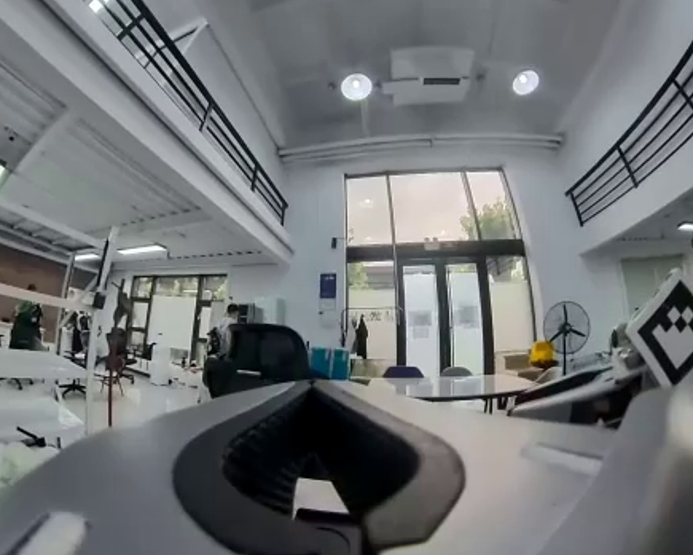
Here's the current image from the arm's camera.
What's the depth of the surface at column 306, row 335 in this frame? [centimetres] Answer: 422.9 centimetres
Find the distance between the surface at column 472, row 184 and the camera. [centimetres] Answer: 486.7 centimetres
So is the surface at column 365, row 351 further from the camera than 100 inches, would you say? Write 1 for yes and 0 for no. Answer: 1
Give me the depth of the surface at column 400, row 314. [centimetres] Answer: 439.4 centimetres
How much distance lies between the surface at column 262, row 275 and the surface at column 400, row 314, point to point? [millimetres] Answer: 2753 millimetres
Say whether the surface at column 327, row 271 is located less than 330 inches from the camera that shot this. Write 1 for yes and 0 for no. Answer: 1
